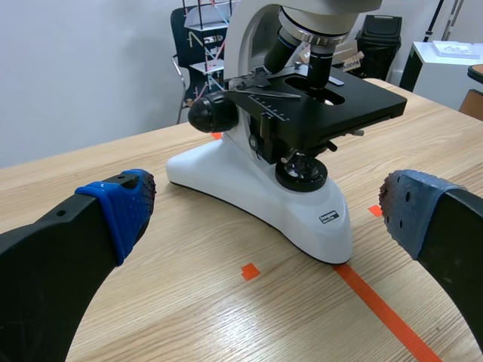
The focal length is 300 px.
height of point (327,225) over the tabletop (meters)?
0.054 m.
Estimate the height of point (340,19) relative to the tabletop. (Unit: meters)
0.256 m.
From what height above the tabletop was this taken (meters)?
0.307 m.
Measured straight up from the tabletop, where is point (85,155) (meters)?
0.000 m.
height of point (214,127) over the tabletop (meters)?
0.116 m.
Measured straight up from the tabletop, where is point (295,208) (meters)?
0.062 m.
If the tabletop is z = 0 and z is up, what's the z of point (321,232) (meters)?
0.050 m.
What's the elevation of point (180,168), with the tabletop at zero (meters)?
0.042 m.
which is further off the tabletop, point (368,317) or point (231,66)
Point (231,66).
